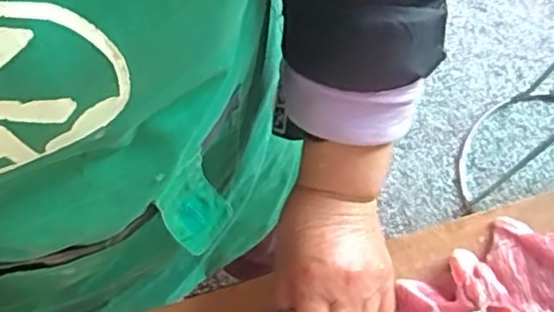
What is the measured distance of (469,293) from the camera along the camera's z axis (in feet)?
1.435

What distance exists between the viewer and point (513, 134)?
4.613 ft

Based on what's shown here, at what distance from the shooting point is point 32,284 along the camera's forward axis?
1.164 ft

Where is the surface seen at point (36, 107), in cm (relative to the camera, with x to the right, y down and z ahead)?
(-7.5, -1.5, 19.9)

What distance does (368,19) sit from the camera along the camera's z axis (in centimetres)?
35.6

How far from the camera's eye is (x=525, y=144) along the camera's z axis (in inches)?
54.81

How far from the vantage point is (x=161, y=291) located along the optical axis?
1.930 feet

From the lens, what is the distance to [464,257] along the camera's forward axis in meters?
0.455

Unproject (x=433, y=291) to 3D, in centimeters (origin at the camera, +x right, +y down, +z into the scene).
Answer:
(10.9, 9.5, 44.7)

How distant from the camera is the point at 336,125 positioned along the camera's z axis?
0.380m

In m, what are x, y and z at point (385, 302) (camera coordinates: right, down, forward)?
(0.069, 0.095, 0.409)

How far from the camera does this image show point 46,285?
0.360 meters

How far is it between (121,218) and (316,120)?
0.138m
